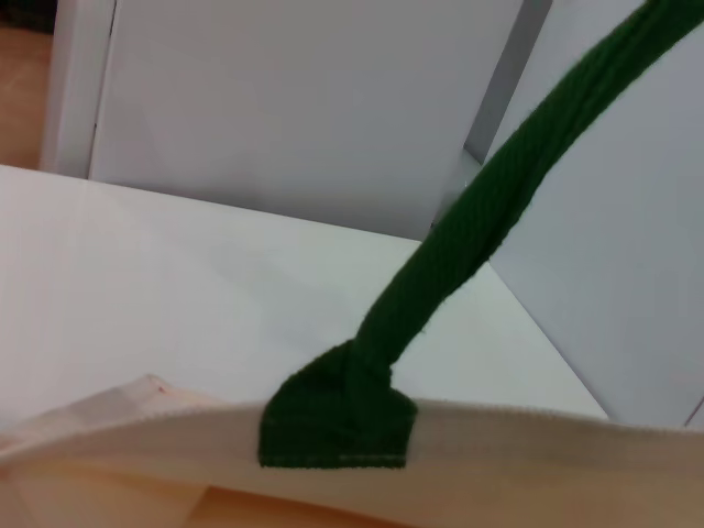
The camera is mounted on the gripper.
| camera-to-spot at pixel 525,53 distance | 80.0 cm |
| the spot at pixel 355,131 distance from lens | 78.7 cm |
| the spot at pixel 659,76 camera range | 61.9 cm |
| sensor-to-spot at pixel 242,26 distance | 68.4 cm |
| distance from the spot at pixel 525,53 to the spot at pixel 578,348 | 36.0 cm |
